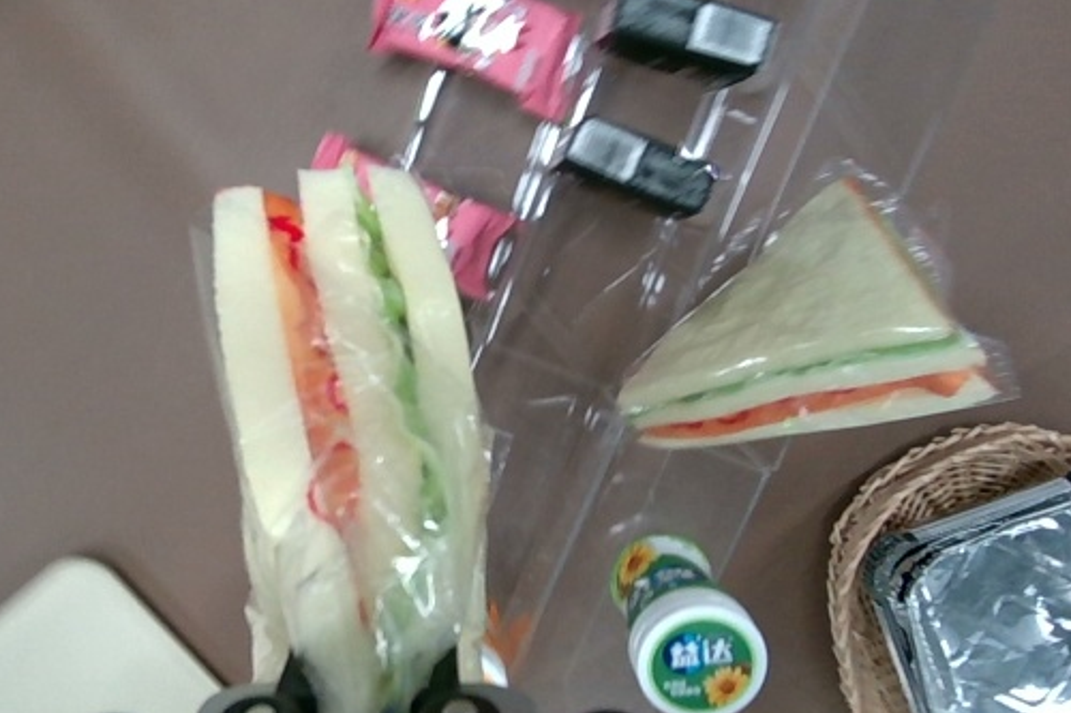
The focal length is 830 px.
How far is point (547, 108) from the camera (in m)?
0.477
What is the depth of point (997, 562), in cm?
50.7
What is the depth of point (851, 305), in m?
0.317
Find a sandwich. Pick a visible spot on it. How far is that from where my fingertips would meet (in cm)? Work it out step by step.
Where the fingertips would meet: pixel (386, 642), depth ≈ 15.5 cm
Sandwich: pixel (830, 335), depth ≈ 31.6 cm
Forward = object depth - fingertip depth = 31.6 - 15.5 = 16.1 cm
Right of the fingertips ≈ 16.1 cm
Down from the fingertips ≈ -6.2 cm
Total distance = √(forward² + right² + down²) = √(16.1² + 16.1² + (-6.2)²) = 23.6 cm
